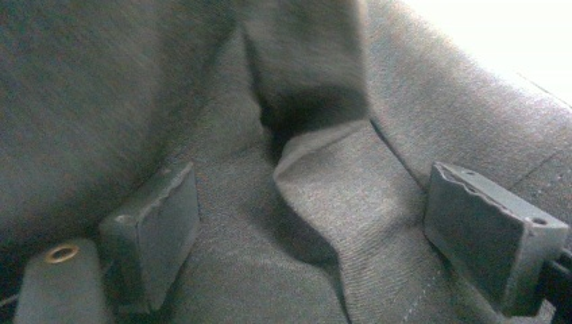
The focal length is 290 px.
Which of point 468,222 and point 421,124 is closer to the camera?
point 468,222

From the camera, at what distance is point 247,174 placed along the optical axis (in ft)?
0.350

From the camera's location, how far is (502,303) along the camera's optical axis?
6.6 centimetres

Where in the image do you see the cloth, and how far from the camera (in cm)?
(324, 223), 9.5 cm

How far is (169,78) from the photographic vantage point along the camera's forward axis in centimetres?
9.1

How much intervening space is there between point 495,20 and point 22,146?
0.211 meters

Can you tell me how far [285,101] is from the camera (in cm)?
10.9

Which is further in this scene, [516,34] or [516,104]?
[516,34]

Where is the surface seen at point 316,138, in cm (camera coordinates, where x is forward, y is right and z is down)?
(11.2, 1.2, -0.9)

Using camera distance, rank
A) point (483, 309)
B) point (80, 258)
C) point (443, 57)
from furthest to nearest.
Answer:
point (443, 57) > point (483, 309) > point (80, 258)

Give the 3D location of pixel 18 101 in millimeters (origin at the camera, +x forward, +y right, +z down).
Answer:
(74, -68, -15)

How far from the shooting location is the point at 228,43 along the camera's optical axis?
9.9 cm

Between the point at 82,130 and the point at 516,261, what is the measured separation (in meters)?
0.112

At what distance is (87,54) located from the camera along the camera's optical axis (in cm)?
7.6

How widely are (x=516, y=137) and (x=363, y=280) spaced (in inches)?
2.84

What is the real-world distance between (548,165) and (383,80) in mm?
66

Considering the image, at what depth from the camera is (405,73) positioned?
0.127m

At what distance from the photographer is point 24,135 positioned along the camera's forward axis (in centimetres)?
7.6
